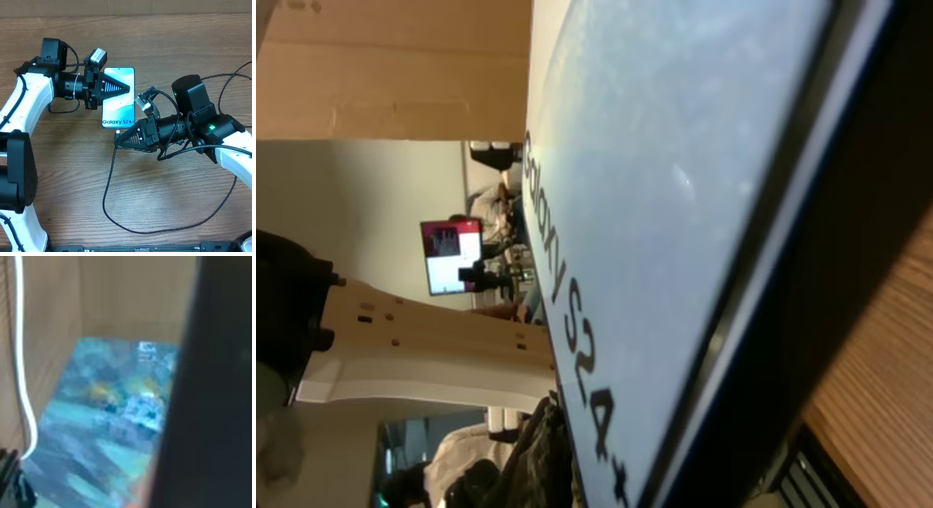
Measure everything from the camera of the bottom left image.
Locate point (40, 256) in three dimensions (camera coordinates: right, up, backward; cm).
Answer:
(-10.9, 16.4, -75.4)

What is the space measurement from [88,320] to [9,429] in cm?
39.1

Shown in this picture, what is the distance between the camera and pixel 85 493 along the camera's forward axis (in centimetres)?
127.6

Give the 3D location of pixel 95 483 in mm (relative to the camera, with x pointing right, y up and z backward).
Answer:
(-62, -221, -1253)

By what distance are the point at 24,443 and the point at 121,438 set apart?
44.7cm

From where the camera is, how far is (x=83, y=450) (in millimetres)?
1206

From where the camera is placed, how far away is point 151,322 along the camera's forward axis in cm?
101.4

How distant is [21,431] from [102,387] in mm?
397

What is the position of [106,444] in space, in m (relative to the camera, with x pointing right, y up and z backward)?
(-0.037, -0.131, -1.190)

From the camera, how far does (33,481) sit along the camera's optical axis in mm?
1272

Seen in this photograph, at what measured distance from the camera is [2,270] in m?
0.624

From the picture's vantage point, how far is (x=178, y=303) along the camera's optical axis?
3.236 ft

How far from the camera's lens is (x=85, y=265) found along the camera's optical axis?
0.975 metres

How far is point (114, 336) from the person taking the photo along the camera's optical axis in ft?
3.417

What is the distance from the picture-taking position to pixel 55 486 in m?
1.272
